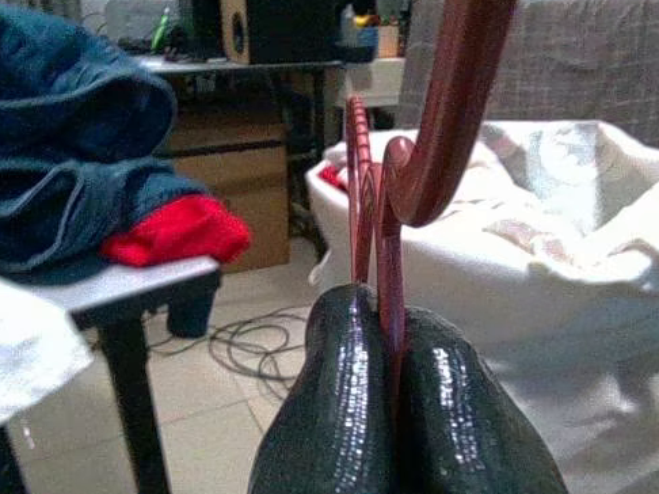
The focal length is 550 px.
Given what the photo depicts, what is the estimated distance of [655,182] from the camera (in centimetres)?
51.0

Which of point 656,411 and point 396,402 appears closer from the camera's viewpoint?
point 396,402

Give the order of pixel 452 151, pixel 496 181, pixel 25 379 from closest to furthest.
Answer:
1. pixel 452 151
2. pixel 25 379
3. pixel 496 181

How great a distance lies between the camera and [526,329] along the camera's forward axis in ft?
1.190

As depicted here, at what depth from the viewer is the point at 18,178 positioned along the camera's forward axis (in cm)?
34.4

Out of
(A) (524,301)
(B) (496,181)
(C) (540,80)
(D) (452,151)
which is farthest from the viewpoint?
(C) (540,80)

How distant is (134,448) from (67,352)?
0.652 feet

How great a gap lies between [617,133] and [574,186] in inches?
2.91

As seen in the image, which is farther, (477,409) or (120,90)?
(120,90)

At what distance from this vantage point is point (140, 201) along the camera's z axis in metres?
0.393

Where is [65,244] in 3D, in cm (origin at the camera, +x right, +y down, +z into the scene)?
(-15.8, -0.1, 33.2)

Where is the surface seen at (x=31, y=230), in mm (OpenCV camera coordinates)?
(-177, -10, 329)

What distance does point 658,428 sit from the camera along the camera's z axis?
39.1 cm

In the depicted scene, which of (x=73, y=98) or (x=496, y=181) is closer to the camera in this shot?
(x=73, y=98)

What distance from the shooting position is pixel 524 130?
2.204ft

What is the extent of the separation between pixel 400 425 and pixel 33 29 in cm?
40.8

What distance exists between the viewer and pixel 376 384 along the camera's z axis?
0.069m

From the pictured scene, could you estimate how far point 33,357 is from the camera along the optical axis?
0.948 feet

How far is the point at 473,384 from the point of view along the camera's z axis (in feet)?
0.220

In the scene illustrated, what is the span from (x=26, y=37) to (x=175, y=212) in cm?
14.8

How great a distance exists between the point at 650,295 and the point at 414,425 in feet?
1.103

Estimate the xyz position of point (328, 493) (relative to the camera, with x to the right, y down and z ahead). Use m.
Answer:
(0.000, 0.025, 0.055)

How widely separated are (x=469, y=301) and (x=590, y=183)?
329mm
